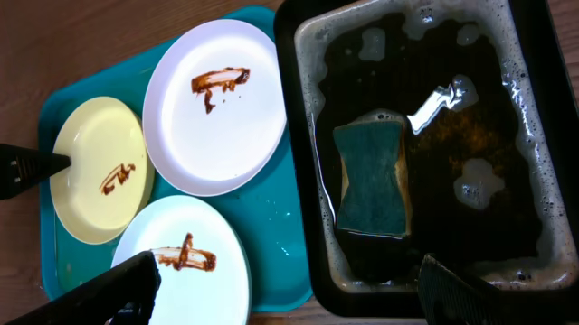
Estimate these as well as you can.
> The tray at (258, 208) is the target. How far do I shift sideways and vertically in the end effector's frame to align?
3.0 cm to the left, 9.5 cm down
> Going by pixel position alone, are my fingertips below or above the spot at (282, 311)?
above
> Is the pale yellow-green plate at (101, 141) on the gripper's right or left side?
left
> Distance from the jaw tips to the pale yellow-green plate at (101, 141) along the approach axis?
29.5 cm
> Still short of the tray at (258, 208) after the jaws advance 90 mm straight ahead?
yes
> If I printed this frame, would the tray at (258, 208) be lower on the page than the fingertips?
no
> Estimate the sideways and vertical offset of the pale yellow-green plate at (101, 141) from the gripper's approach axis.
25.1 cm to the left, 6.7 cm down
